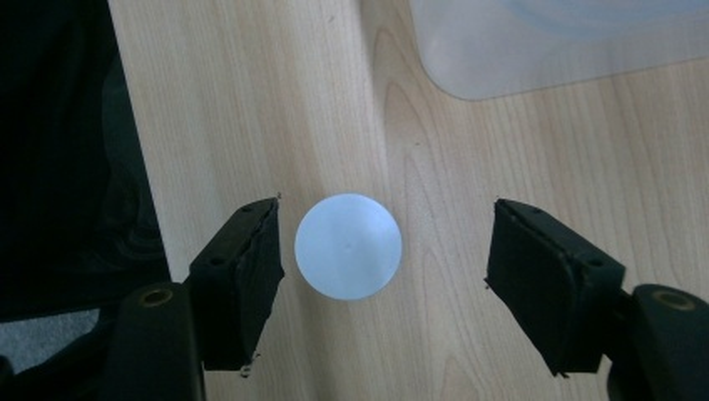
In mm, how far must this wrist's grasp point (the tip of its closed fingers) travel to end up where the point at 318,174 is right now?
83

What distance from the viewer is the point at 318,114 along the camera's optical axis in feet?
0.614

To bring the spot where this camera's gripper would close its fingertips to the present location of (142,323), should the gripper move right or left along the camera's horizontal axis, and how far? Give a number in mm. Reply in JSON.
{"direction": "left", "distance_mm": 44}

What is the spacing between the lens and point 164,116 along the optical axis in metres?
0.185

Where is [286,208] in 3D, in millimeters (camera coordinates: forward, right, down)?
(188, -35, 4)

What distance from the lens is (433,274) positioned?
0.624ft

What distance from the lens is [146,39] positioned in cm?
18.4

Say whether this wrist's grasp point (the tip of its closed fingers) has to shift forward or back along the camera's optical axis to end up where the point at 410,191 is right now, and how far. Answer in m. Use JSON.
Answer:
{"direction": "forward", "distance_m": 0.077}

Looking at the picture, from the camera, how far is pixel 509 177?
190 mm

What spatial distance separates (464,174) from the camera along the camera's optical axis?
19.0cm

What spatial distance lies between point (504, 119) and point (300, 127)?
0.106 m

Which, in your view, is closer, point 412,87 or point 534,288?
point 534,288

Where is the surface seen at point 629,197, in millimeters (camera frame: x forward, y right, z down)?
(192, 147, -1)

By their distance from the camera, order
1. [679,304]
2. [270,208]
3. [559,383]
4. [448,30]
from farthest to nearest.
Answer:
[559,383] → [448,30] → [270,208] → [679,304]

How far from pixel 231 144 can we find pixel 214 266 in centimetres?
13.0

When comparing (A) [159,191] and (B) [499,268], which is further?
(A) [159,191]

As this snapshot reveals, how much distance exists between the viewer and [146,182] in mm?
276

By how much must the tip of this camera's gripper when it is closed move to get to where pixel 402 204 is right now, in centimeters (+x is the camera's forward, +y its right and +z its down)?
(7.7, 1.6, -0.4)

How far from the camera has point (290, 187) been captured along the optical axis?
0.616ft

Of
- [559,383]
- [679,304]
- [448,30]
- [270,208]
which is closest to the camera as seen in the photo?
[679,304]

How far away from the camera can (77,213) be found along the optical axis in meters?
0.276

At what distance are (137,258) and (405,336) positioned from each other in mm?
256

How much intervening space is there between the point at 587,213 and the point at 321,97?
15.3 cm

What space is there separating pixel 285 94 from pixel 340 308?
0.114 m

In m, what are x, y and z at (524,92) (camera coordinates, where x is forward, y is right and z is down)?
(0.189, 0.089, -0.056)

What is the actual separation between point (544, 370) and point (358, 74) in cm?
18.5

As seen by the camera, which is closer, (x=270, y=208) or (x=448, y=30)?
(x=270, y=208)
